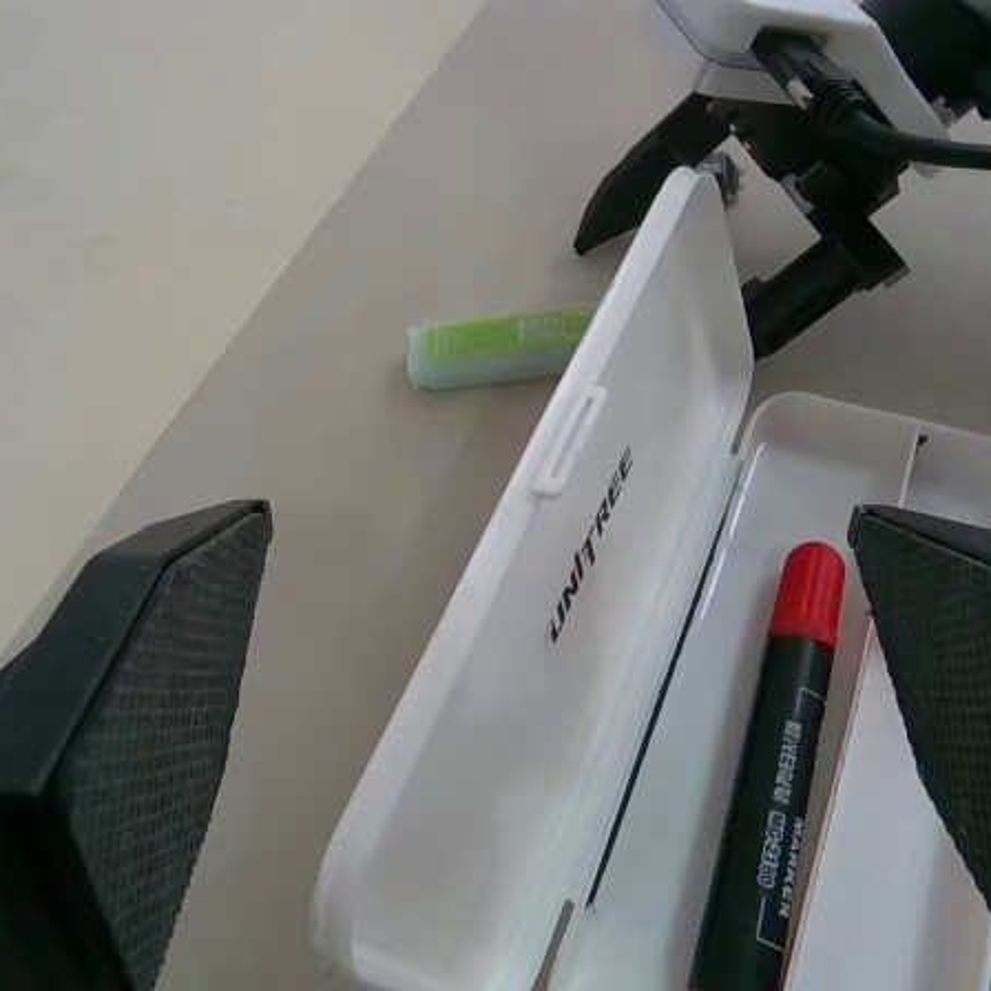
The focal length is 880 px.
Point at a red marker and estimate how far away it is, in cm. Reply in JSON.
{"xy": [757, 881], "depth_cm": 19.6}
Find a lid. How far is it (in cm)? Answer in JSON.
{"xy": [576, 616], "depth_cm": 19.1}
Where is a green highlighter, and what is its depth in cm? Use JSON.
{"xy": [452, 355], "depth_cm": 28.1}
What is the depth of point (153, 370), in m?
0.297
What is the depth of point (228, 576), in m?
0.088
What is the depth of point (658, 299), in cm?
19.7
